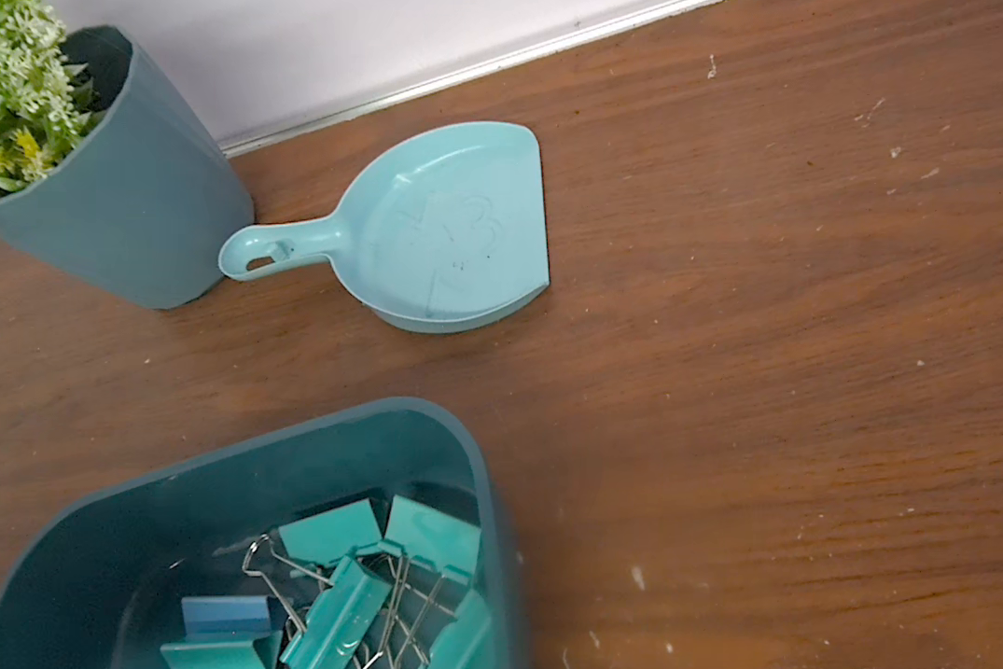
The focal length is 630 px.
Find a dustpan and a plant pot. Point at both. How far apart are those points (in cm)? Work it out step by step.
Dustpan: pixel (430, 238), depth ≈ 40.7 cm
Plant pot: pixel (132, 215), depth ≈ 37.3 cm
Offset across the image ≈ 17.3 cm
Depth offset = 40.7 - 37.3 = 3.4 cm
Total distance = √(offset across the image² + depth offset²) = √(17.3² + 3.4²) = 17.6 cm
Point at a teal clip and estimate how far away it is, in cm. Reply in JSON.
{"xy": [461, 662], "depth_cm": 26.9}
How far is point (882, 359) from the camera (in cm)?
29.9
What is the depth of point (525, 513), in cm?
31.2
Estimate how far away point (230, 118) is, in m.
0.511
